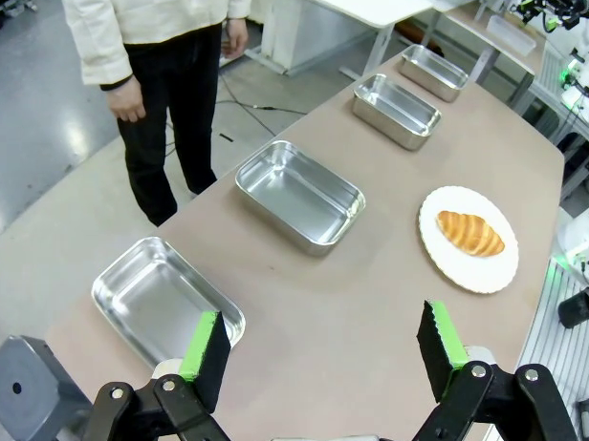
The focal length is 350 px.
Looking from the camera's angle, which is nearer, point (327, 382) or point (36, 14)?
point (327, 382)

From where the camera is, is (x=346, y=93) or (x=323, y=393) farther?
(x=346, y=93)

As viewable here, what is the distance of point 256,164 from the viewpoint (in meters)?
0.546

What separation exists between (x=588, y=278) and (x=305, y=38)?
204.3 centimetres

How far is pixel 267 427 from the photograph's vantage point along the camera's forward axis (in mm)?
384

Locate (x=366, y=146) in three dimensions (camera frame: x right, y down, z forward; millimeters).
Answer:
(143, -147, 669)

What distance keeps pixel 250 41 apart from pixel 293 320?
2.437 meters

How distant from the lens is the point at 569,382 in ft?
1.998

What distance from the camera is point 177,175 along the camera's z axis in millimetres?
1663

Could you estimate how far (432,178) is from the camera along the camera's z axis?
0.657 m

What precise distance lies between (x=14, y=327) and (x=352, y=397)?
1.541m

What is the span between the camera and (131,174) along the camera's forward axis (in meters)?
1.146

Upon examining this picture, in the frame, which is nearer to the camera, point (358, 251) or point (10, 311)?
point (358, 251)

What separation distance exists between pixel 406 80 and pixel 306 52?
1552 mm

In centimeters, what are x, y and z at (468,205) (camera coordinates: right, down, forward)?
(33.9, -3.0, 62.2)

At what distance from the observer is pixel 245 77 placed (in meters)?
2.125

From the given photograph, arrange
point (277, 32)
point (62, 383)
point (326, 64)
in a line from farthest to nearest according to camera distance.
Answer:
point (326, 64) > point (277, 32) > point (62, 383)

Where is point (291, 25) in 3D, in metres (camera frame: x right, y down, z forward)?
(-0.023, -1.213, 1.922)

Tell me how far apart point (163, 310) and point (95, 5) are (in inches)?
23.11

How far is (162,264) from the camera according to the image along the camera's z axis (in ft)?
1.521

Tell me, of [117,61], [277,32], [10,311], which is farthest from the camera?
[277,32]

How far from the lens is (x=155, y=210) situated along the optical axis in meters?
1.325

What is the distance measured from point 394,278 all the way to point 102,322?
0.437 m
